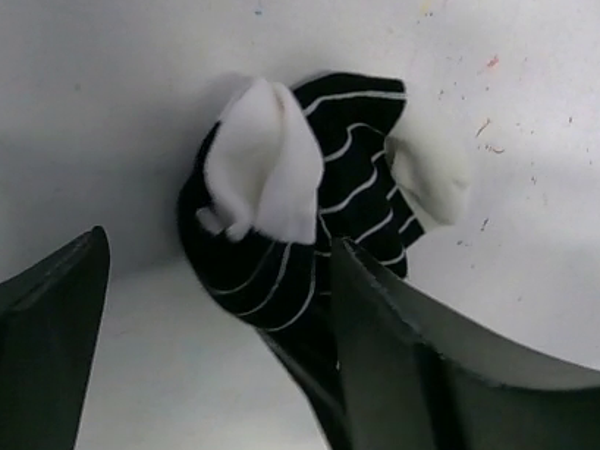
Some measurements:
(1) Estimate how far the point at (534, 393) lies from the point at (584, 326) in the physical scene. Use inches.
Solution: 15.0 in
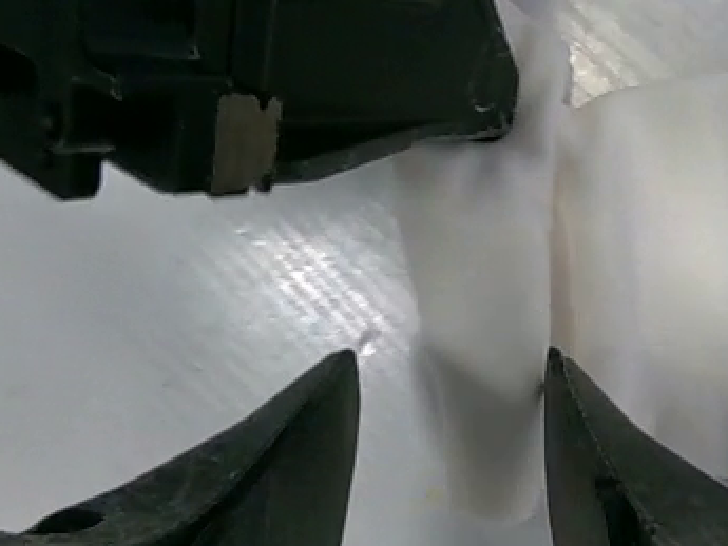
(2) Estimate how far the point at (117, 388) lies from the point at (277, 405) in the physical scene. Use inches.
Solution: 3.4 in
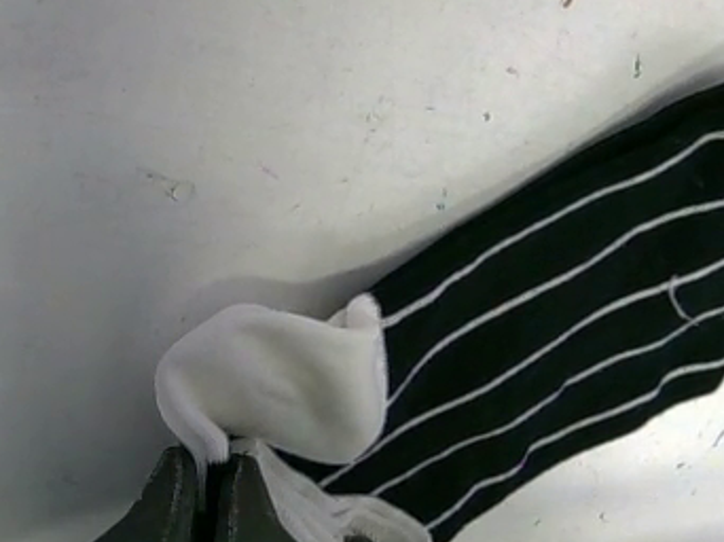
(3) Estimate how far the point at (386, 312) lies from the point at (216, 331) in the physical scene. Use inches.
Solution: 1.3 in
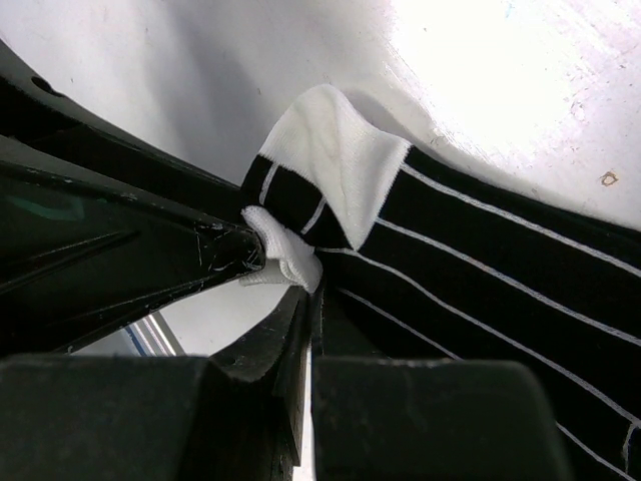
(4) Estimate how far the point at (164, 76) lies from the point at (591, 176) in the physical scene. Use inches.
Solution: 6.8 in
